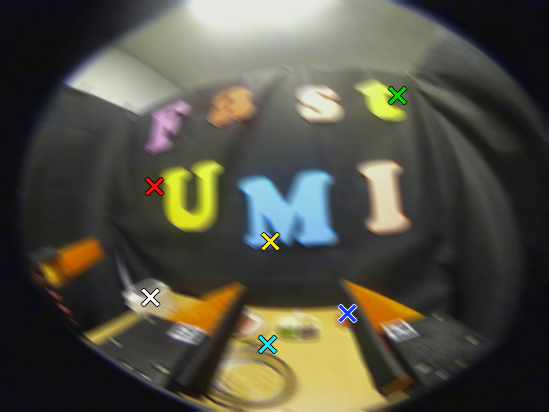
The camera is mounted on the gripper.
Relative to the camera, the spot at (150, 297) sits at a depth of 512 mm.
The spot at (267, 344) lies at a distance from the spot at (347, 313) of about 575 mm.
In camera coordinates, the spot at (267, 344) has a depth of 462 mm.
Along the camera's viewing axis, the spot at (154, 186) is 817 mm out.
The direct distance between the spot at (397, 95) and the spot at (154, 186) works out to 1379 mm.
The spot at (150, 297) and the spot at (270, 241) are 573 mm apart.
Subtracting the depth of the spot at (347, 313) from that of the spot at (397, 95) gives 506 mm.
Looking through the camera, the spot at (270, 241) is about 703 mm away.
